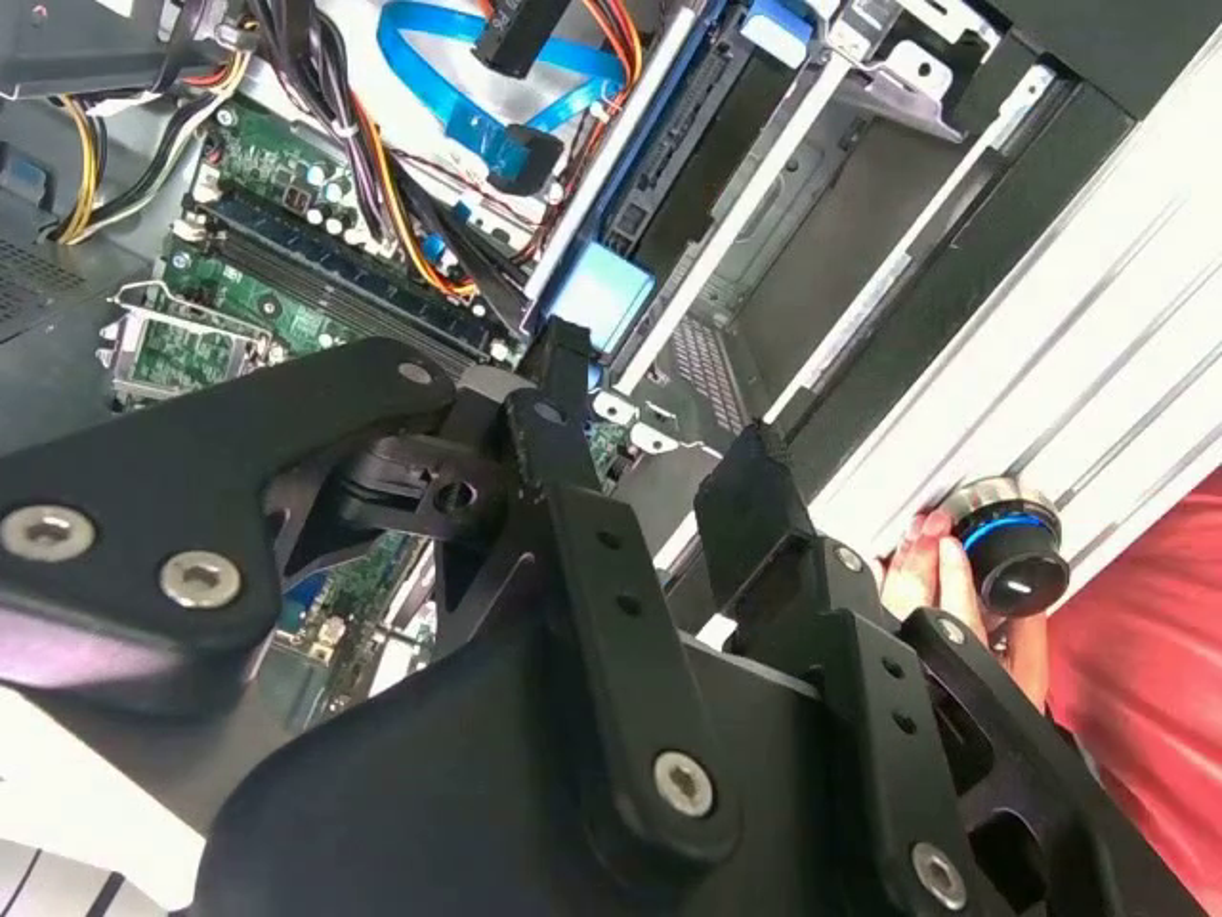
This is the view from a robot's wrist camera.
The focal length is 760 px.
> Before I do anything, I need to know how wide the dark round knob at (1007,526) is.
A. 0.016 meters
B. 0.054 meters
C. 0.098 meters
D. 0.030 meters
B
> Please report the distance between the lens and the dark round knob at (1007,526).
A. 0.411 meters
B. 0.248 meters
A
